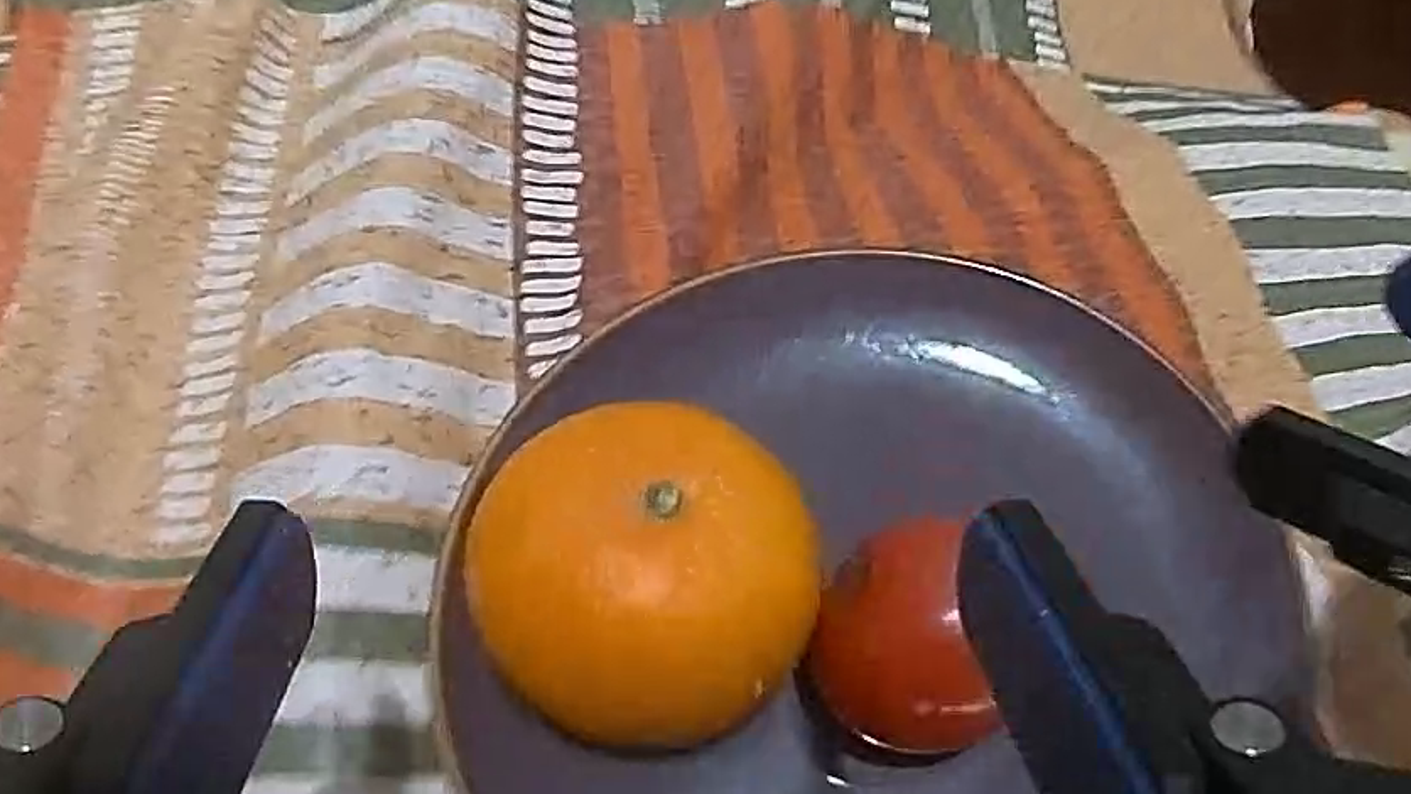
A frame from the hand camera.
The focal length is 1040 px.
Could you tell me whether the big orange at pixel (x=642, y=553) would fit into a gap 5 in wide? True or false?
True.

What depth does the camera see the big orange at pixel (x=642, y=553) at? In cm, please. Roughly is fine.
17 cm or so.

